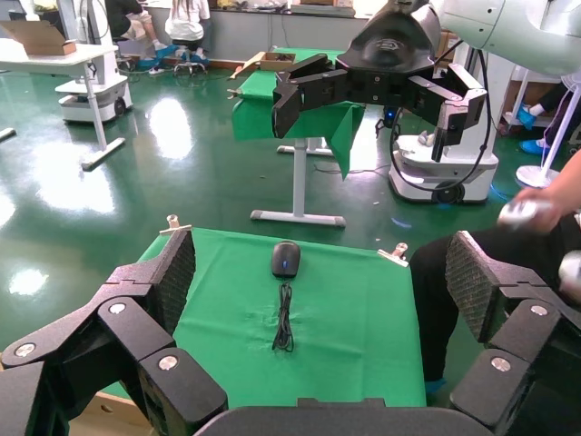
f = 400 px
* **the mouse seen at (284,260) depth:** 83 centimetres
* **farther from viewpoint the point at (259,28) vs the point at (201,163):** the point at (259,28)
* **depth at the point at (53,180):** 249 centimetres
* **camera-to-point at (381,179) distance:** 260 centimetres
* **the point at (24,147) camera depth:** 287 centimetres
